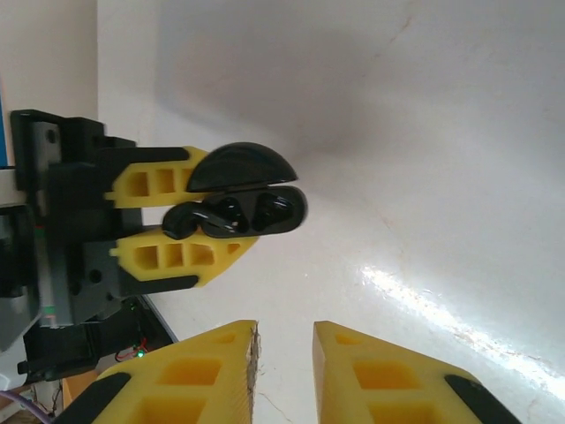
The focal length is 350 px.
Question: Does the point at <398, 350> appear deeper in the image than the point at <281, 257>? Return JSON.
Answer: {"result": false}

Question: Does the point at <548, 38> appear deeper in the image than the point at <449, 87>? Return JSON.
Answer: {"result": false}

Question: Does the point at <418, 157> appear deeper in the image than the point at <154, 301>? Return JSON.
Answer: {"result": false}

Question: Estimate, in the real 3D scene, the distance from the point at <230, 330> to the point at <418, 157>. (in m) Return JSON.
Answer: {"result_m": 0.129}

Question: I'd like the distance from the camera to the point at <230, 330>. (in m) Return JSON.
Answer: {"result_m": 0.082}

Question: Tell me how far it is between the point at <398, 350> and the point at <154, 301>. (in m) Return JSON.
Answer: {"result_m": 0.454}

